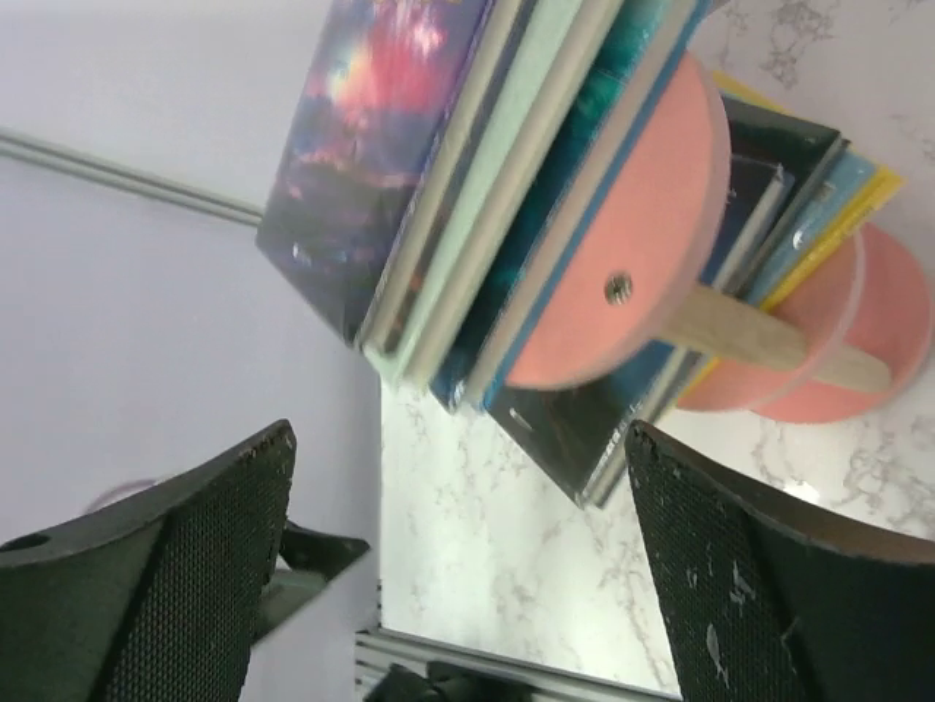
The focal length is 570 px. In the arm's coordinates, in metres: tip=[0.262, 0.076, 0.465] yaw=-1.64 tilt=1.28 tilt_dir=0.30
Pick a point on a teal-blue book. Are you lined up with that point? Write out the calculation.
Teal-blue book: at (607, 117)
Spot straight below the gripper: (921, 468)
Gap right in the picture ≈ 0.005 m (measured parallel to the ground, though from here the point appears left of the landing spot)
Gap up in the picture ≈ 0.125 m
Picture right, in the arm's axes = (cos(yaw), sin(yaw)) = (cos(-1.64), sin(-1.64)) = (-0.069, -0.998)
Picture up, in the arm's axes = (-sin(yaw), cos(yaw)) = (0.998, -0.069)
Move = gap right · picture right + gap up · picture up = 0.005 · (-0.069, -0.998) + 0.125 · (0.998, -0.069) = (0.124, -0.014) m
New position = tip + move = (0.262, 0.076) + (0.124, -0.014) = (0.386, 0.062) m
Length of the move = √(0.124² + (-0.014)²) = 0.125 m
Lined up (within 0.02 m)? 0.125 ≥ 0.02, so no
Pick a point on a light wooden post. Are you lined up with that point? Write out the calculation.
Light wooden post: at (745, 329)
Spot straight below the gripper: (921, 468)
Gap right in the picture ≈ -0.001 m
Gap up in the picture ≈ 0.061 m
Picture right, in the arm's axes = (cos(yaw), sin(yaw)) = (cos(-1.64), sin(-1.64)) = (-0.069, -0.998)
Picture up, in the arm's axes = (-sin(yaw), cos(yaw)) = (0.998, -0.069)
Move = gap right · picture right + gap up · picture up = -0.001 · (-0.069, -0.998) + 0.061 · (0.998, -0.069) = (0.061, -0.003) m
New position = tip + move = (0.262, 0.076) + (0.061, -0.003) = (0.323, 0.073) m
Length of the move = √(0.061² + (-0.003)²) = 0.061 m
Lined up (within 0.02 m)? 0.061 ≥ 0.02, so no
